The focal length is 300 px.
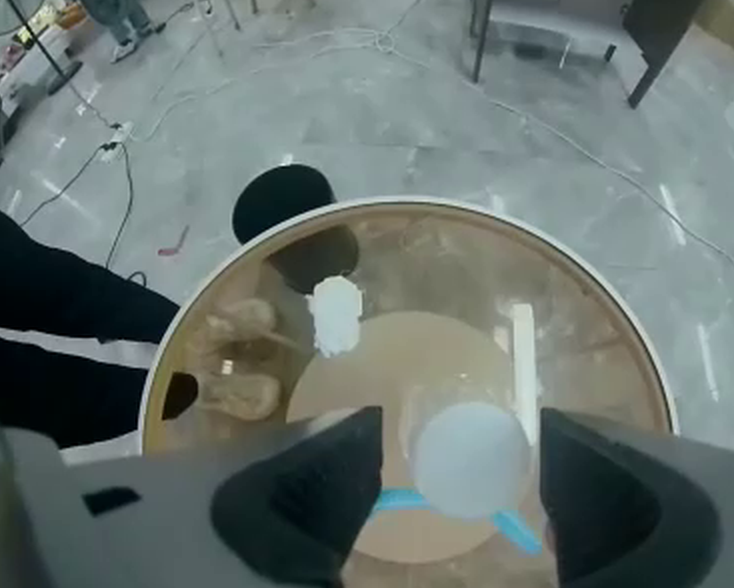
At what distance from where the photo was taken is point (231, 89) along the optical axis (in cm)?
118.1

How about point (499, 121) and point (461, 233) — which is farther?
point (499, 121)

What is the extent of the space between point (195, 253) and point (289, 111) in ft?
2.008

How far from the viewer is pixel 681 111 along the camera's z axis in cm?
76.1

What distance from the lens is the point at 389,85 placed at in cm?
102.0

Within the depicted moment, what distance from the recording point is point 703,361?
518 mm

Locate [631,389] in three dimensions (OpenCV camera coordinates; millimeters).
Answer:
(280, 116, 243)

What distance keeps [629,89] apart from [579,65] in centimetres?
27.3

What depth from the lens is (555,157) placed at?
80.1 cm

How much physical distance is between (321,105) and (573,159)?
945 mm

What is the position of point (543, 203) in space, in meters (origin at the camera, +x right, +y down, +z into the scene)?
(0.513, -0.272, 0.760)

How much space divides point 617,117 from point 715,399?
1.127 m

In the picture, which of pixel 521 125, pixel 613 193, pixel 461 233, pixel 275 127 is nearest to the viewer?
pixel 461 233

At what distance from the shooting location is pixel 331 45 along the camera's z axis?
1180mm

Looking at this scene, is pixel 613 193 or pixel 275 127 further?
pixel 275 127

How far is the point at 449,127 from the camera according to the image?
35.68 inches

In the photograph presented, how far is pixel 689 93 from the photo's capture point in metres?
0.782
